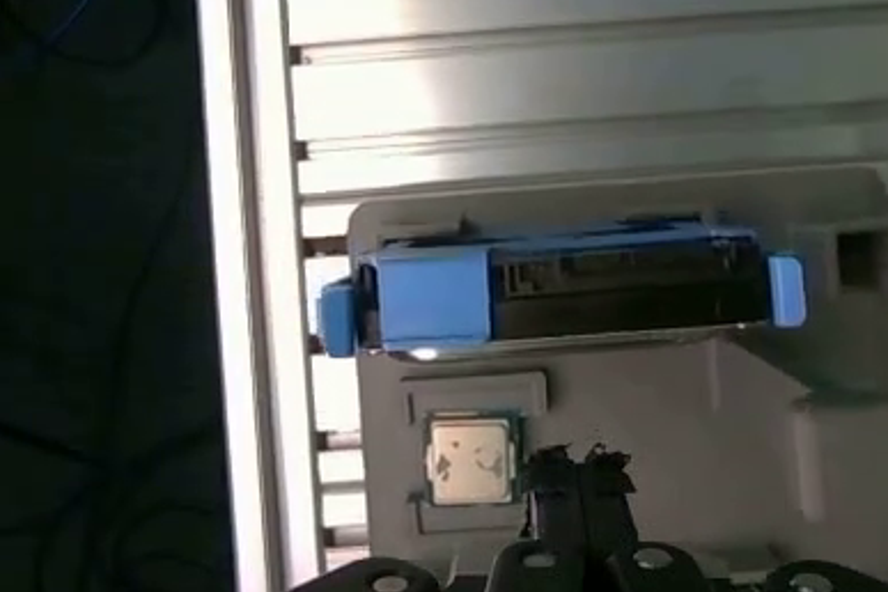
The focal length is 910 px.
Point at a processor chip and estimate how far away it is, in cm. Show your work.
Pixel: (471, 448)
Edges: (471, 416), (471, 503)
Size in pixels = 503 − 416 = 87 px
True size ≈ 3.4 cm
Depth = focal length × true size ÷ size in pixels = 910 × 3.4 ÷ 87 = 35.6 cm
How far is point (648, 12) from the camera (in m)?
0.372
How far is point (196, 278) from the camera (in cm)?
116.3
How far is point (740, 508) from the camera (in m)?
0.361
